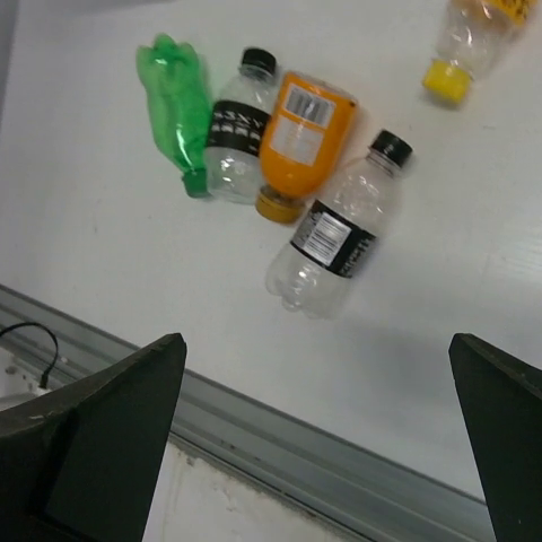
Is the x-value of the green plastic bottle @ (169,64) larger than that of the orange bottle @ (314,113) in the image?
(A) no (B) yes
A
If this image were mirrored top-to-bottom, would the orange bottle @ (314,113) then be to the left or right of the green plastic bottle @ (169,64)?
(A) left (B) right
B
